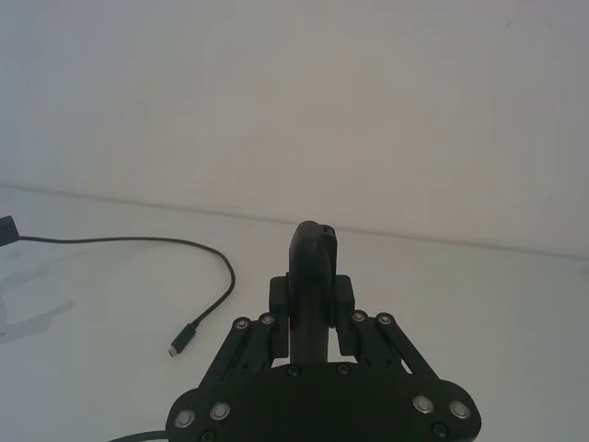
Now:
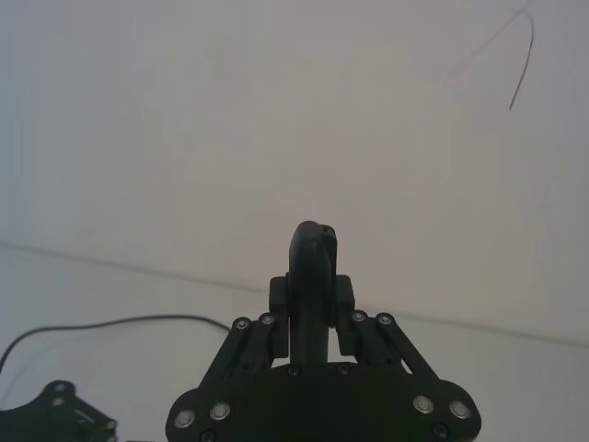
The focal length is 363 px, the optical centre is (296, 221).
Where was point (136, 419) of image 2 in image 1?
[123, 332]
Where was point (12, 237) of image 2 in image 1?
out of view
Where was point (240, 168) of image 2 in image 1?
[222, 77]
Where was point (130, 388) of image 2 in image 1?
[114, 304]
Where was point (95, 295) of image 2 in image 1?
[72, 222]
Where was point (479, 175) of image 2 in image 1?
[483, 75]
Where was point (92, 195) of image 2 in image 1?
[60, 118]
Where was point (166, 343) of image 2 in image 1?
[151, 263]
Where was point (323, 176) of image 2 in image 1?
[314, 83]
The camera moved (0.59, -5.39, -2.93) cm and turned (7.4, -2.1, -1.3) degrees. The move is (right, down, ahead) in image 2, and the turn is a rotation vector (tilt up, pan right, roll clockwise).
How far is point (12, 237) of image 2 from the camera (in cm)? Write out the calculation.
In image 1: out of view, so can't triangulate
Depth ≈ 74.6 cm
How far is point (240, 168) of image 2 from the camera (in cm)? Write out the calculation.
In image 1: (222, 77)
Lens distortion: small
Corrected for the turn = (222, 77) rotated by (-7.4, 2.1, 1.3) degrees = (241, 128)
Disparity in y = 128 - 168 = -40 px
Pixels from centre = 128 - 221 = -93 px
Depth = (focal length * move down - pixels from centre * move ahead) / disparity = (363 * (-5.39) - (-93) * (-2.93)) / (-40) = (-1956.57 - 272.49) / (-40) = -2229.06 / (-40) = 55.7 cm
